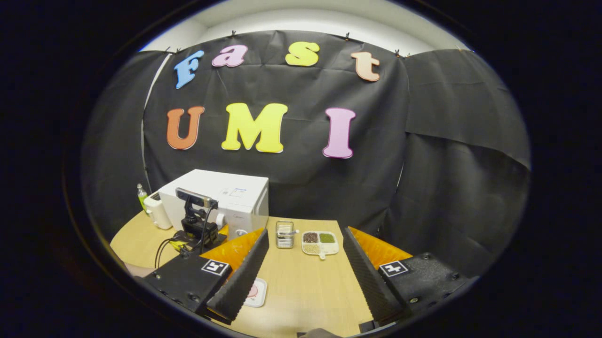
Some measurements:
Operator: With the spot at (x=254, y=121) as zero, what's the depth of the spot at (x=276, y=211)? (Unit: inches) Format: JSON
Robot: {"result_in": 4.8}
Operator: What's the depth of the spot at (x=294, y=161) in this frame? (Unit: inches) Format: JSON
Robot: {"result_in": 31.3}
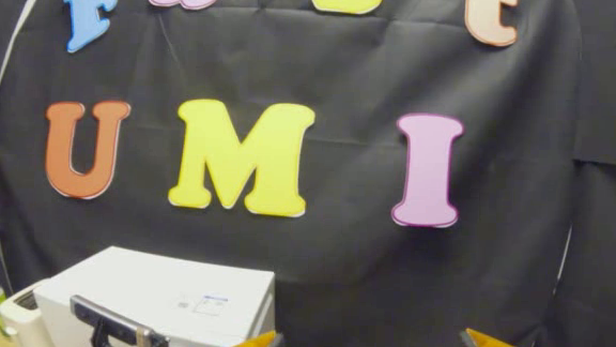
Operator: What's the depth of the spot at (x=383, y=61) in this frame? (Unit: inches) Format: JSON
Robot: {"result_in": 32.0}
